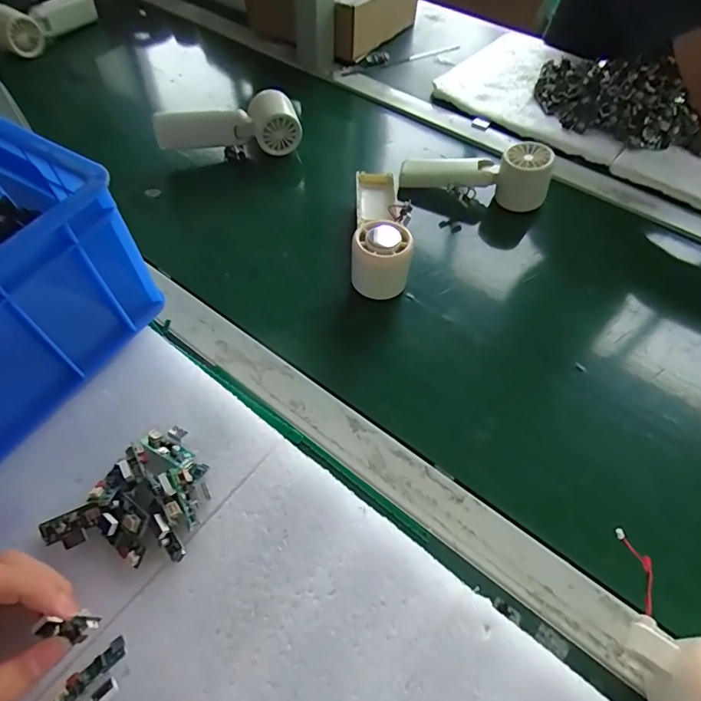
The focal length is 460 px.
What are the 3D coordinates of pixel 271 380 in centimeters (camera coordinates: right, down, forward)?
(-6.7, 2.6, 39.1)

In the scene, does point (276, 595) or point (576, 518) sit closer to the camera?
point (276, 595)

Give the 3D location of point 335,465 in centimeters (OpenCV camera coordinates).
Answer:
(-1.2, 8.9, 35.5)

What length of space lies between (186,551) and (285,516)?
63 millimetres

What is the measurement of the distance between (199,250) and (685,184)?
66.5 cm

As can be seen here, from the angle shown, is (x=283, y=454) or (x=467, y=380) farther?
(x=467, y=380)

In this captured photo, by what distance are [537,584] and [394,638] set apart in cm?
11.0

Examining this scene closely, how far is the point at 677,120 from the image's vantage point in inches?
22.32

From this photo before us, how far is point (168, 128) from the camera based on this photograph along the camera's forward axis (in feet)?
1.754

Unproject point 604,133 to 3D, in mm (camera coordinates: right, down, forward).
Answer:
(327, -279, 591)

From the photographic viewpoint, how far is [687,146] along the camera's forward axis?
575 millimetres

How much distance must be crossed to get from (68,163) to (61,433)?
7.24 inches

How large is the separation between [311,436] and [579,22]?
2.445 ft

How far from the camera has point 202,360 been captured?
40.3 cm

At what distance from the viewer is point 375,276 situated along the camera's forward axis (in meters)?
0.430

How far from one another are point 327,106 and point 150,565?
2.294 feet

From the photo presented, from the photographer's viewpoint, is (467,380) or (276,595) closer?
(276,595)

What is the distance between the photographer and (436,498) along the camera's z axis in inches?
13.32

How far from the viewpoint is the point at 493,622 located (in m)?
0.270

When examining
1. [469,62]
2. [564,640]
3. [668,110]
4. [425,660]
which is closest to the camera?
[425,660]

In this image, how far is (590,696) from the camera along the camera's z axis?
0.826ft

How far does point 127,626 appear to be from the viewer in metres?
0.261

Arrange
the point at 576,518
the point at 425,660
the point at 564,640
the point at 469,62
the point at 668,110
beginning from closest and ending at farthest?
the point at 425,660 → the point at 564,640 → the point at 576,518 → the point at 668,110 → the point at 469,62
